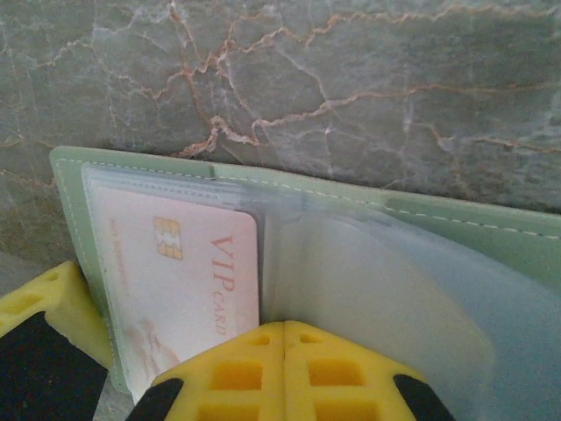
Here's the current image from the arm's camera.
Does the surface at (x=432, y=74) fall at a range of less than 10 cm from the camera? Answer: yep
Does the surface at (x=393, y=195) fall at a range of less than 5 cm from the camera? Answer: nope
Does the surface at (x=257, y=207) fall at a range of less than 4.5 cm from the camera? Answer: nope
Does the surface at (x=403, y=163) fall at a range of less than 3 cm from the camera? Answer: nope
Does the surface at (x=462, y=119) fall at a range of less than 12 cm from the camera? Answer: yep
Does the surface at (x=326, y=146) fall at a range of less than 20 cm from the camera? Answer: yep
